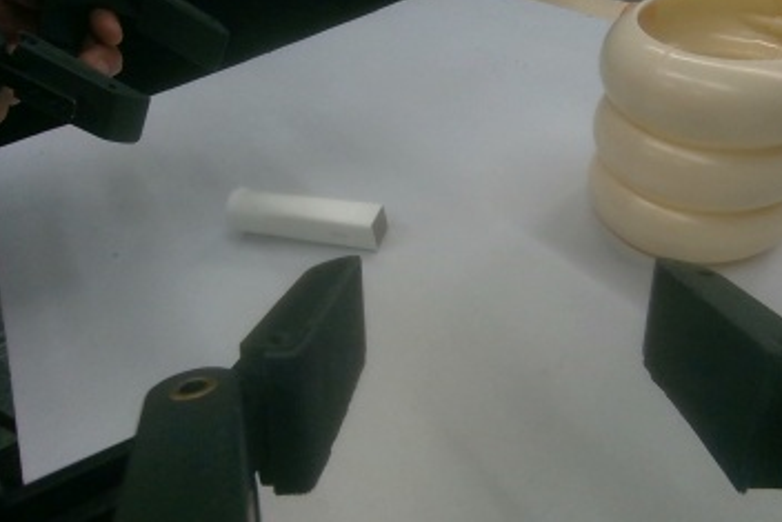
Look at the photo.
Q1. Which is the more distant of the white tube and the cream ribbed cup?
A1. the white tube

Q2. longest dimension the white tube
A rough figure will do.
A2. 92 millimeters

Q3. Can you estimate how wide the white tube actually is? A rough figure will do.
A3. 25 millimeters

